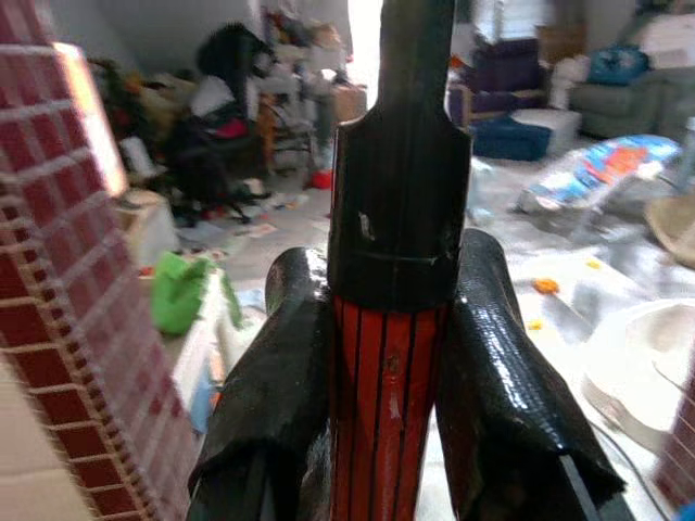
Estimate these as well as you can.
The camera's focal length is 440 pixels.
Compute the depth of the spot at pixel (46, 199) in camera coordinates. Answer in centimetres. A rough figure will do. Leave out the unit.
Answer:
40
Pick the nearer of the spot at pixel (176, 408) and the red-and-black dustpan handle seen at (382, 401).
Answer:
red-and-black dustpan handle seen at (382, 401)
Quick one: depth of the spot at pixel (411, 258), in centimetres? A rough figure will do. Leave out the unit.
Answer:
7
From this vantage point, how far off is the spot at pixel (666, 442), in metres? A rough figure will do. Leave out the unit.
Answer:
0.85
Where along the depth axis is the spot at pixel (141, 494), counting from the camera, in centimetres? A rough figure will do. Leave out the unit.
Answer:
52
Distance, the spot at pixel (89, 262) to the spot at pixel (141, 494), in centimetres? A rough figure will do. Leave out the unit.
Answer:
28
